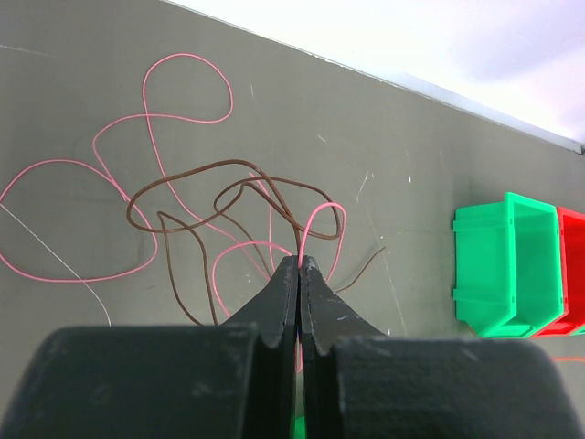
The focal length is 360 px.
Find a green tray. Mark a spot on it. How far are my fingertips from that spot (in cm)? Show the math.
Where the fingertips would meet: at (299, 266), depth ≈ 14.9 cm
Green tray: at (508, 290), depth ≈ 39.8 cm
Forward = object depth − fingertip depth = 39.8 − 14.9 = 24.9 cm
Right of the fingertips ≈ 23.7 cm
Down from the fingertips ≈ 6.0 cm
Straight-line distance = √(forward² + right² + down²) = √(24.9² + 23.7² + 6.0²) = 34.9 cm
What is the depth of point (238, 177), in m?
0.328
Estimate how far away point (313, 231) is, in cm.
36.0
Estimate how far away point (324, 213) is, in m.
0.374
